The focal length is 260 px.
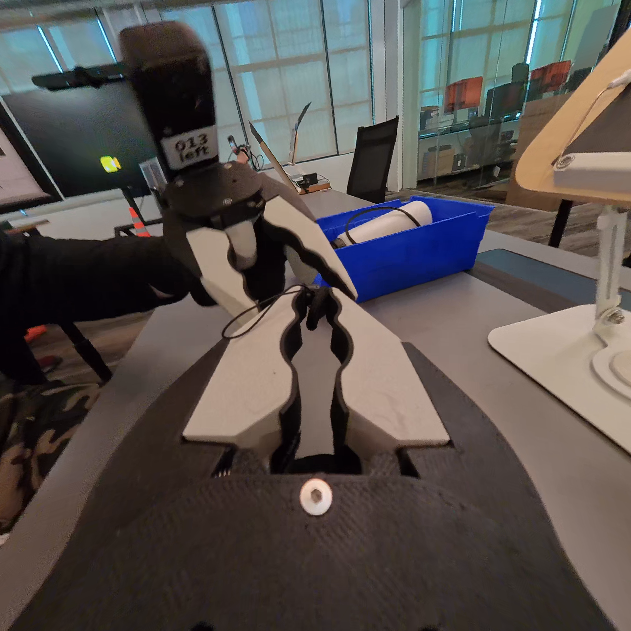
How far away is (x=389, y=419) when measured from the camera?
6.8cm

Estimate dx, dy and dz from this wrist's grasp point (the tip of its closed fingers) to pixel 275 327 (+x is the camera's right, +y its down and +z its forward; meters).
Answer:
(-0.016, 0.019, -0.052)

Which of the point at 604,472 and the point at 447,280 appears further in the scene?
the point at 447,280

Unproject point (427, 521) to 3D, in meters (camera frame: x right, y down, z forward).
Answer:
(0.020, 0.036, 0.047)

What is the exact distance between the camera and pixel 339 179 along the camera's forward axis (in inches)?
190.73

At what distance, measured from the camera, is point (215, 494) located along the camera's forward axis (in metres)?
0.050

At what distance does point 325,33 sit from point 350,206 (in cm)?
470.8

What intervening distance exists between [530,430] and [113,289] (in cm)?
45.4

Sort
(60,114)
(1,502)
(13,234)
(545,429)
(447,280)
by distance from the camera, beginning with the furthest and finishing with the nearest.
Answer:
1. (60,114)
2. (447,280)
3. (13,234)
4. (1,502)
5. (545,429)

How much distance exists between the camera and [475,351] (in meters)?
0.300

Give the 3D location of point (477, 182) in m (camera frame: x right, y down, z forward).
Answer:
(2.538, -2.080, 4.152)

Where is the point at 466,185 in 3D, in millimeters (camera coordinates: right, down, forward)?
(2408, -2063, 4213)

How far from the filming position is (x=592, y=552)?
0.152 meters

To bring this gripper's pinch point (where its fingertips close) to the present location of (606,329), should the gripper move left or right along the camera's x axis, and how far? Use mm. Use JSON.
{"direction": "right", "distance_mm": 310}

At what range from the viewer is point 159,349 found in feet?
1.343

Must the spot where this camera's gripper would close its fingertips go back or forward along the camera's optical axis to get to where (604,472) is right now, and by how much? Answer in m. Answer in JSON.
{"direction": "forward", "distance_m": 0.031}

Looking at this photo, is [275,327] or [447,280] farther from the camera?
[447,280]

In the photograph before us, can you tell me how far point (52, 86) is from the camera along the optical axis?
259.0 centimetres

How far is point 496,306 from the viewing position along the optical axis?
364 mm

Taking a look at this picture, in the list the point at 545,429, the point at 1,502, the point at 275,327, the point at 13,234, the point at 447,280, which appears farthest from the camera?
the point at 447,280

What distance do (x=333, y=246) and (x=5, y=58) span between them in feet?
19.385

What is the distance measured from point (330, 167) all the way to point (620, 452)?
17.477 ft

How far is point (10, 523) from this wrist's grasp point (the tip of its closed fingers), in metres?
0.380

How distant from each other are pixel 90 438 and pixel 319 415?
0.247 meters

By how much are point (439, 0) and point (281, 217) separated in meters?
5.973

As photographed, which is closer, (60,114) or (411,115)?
(60,114)

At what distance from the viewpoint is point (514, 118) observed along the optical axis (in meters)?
4.104
